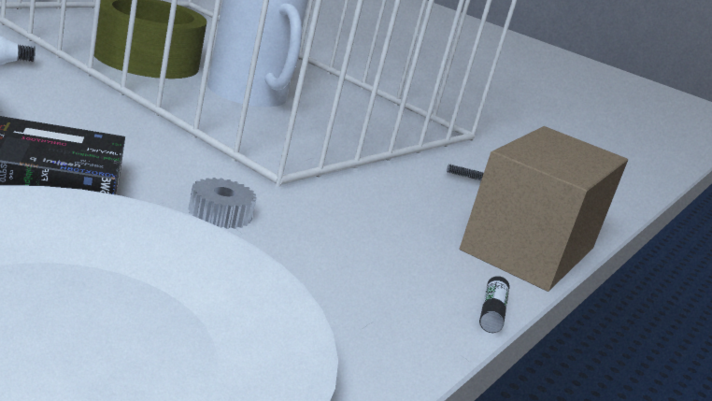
the gear at pixel (x=222, y=203) to the bulb at pixel (x=6, y=50) dist: 290 mm.
the box at pixel (x=542, y=205) camera depth: 571 mm.
viewer distance to the gear at pixel (x=222, y=203): 550 mm.
the bulb at pixel (x=6, y=50)/point (x=206, y=214) farther from lens: The bulb at pixel (x=6, y=50).
d(point (x=241, y=307), the box at pixel (x=542, y=205)): 222 mm.
sensor-to-point (x=676, y=322) distance: 2169 mm.
true distance point (x=206, y=214) to point (x=676, y=322): 1867 mm.
3D distance between point (x=376, y=395) and point (x=252, y=219): 185 mm.
